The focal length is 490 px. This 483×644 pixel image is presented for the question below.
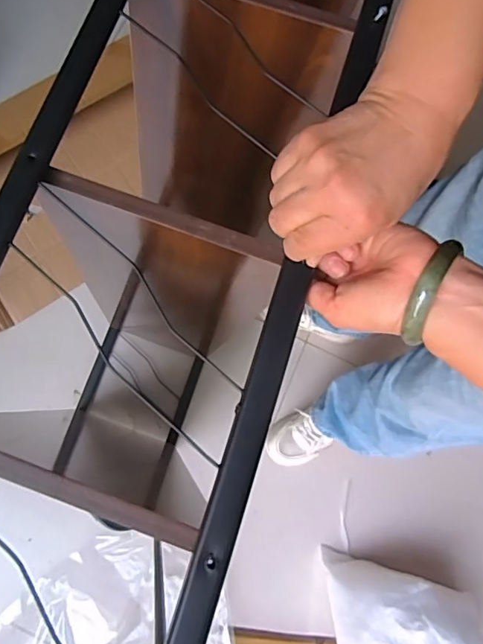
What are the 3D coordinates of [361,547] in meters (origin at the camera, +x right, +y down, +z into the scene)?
(0.248, 0.485, 1.209)

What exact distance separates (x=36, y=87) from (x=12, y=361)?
68.1 cm

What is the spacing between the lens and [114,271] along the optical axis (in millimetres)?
1160

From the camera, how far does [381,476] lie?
122.8 centimetres

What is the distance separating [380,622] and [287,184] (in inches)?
38.83

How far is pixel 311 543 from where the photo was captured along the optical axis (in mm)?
1183

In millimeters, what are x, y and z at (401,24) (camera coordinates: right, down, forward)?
(90, -176, 283)

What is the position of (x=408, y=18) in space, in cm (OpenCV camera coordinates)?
(9.3, -17.6, 27.9)

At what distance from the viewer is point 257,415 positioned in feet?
1.103

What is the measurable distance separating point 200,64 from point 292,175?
270 millimetres

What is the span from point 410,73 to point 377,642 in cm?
106.1

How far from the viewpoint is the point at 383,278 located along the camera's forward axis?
0.330 meters

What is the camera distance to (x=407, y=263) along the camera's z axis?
1.067ft

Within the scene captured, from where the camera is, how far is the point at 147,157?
3.659 feet

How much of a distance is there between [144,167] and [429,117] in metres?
0.940

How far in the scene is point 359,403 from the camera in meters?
0.957

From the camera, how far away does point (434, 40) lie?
0.275 meters

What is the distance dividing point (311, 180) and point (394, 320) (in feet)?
0.340
